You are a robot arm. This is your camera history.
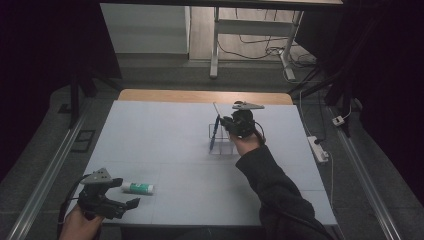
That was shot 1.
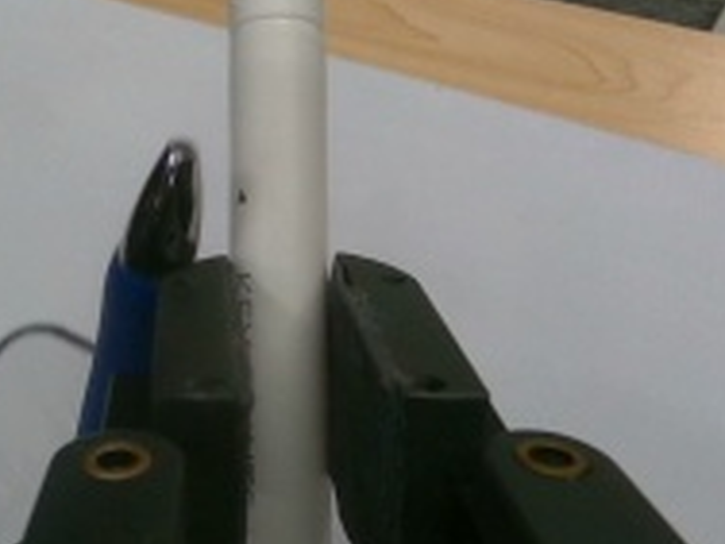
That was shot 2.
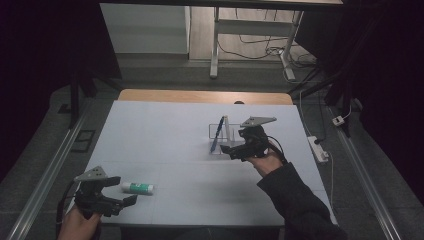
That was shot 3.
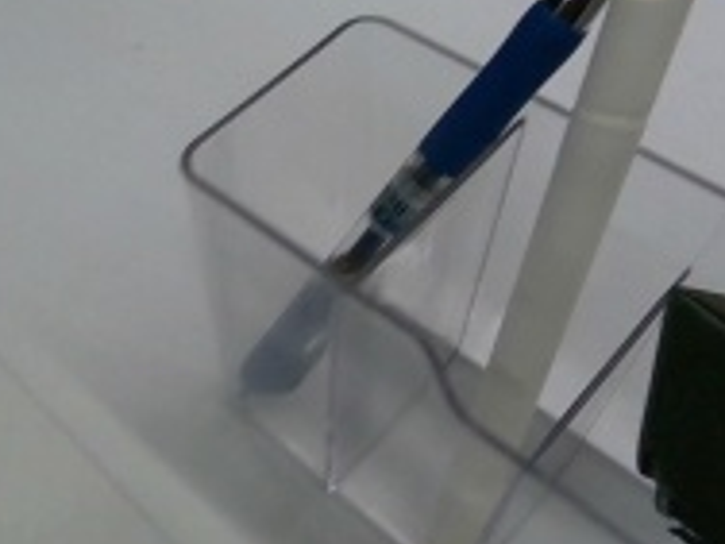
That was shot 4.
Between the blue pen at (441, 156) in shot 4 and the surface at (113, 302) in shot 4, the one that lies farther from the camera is the surface at (113, 302) in shot 4.
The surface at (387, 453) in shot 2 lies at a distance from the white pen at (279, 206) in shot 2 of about 3.5 centimetres.
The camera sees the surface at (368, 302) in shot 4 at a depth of 14.8 centimetres.
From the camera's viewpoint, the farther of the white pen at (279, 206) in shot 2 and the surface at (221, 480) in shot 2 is the white pen at (279, 206) in shot 2.
